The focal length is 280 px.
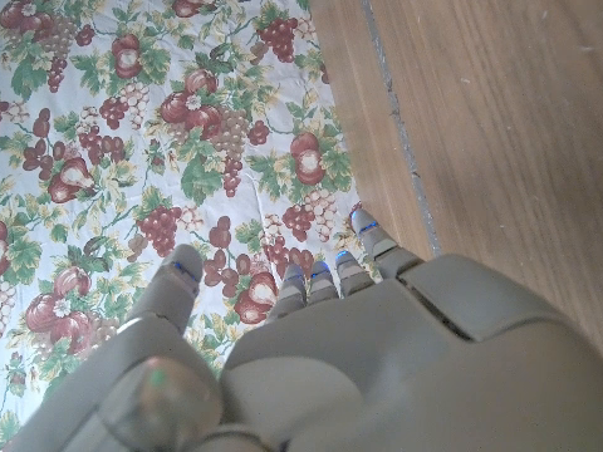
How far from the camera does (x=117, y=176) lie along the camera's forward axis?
545 mm

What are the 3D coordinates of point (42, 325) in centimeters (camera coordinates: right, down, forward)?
(-45.6, 16.2, 50.4)

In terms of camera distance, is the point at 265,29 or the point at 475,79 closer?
the point at 475,79

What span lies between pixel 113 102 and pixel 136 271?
31.5 cm

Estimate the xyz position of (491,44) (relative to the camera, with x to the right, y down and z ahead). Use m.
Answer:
(0.096, -0.084, 0.141)

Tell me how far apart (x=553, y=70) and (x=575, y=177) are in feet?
0.135

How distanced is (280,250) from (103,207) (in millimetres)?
340

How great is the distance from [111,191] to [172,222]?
0.133 metres

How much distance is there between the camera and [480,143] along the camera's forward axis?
165 millimetres

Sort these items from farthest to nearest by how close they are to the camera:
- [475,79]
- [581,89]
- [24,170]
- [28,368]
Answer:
[24,170]
[28,368]
[475,79]
[581,89]

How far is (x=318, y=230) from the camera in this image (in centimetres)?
51.9

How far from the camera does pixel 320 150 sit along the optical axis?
1.775 feet

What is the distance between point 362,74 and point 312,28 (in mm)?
309

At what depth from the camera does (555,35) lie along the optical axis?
109mm

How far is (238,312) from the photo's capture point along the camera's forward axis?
496 millimetres

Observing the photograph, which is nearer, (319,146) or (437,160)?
(437,160)

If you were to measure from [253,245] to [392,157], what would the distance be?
0.298 meters

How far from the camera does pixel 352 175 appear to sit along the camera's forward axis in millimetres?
535

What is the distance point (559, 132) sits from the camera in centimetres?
11.6

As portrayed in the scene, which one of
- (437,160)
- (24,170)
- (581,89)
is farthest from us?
(24,170)

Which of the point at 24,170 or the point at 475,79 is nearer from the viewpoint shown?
the point at 475,79

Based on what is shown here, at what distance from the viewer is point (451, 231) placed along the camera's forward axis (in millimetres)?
219

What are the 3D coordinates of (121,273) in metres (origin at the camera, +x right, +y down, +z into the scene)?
(-0.324, 0.079, 0.514)
